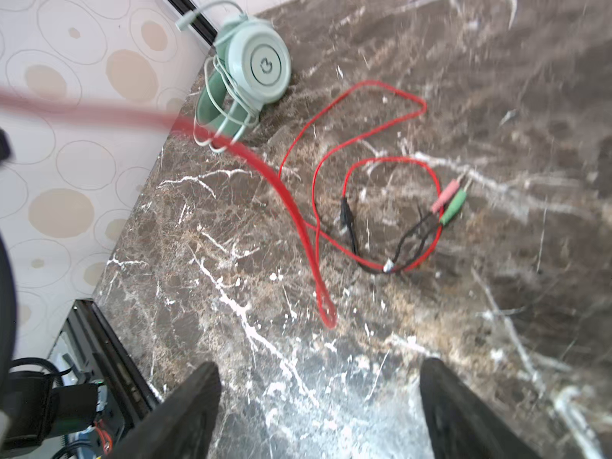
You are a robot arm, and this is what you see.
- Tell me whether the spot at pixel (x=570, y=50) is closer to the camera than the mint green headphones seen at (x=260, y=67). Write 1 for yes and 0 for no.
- 1
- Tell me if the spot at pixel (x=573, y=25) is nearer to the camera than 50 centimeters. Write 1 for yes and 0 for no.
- 1
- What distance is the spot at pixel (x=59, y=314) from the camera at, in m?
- ~0.645 meters
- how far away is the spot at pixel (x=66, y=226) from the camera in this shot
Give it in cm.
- ~61.8 centimeters
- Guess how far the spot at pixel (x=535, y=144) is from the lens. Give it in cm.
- ~21.0 centimeters
